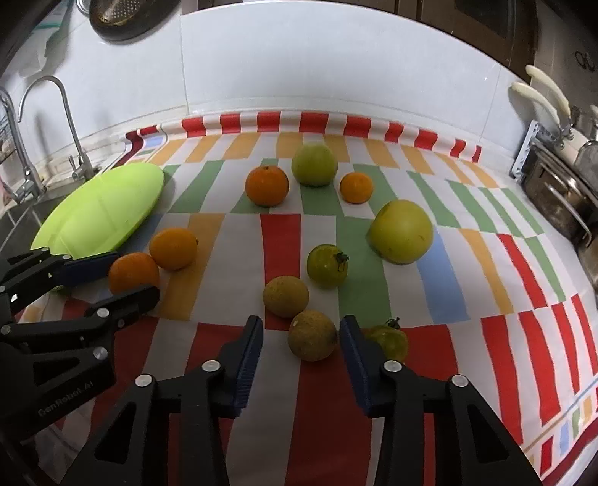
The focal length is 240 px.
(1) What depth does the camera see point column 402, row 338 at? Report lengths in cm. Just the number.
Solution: 11.3
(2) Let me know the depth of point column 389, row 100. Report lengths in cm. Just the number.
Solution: 33.9
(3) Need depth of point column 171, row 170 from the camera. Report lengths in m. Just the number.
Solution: 0.280
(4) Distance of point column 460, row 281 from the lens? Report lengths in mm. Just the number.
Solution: 167
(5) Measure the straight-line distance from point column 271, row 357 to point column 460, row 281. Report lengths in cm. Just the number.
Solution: 16.4
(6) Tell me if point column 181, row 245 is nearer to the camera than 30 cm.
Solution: yes
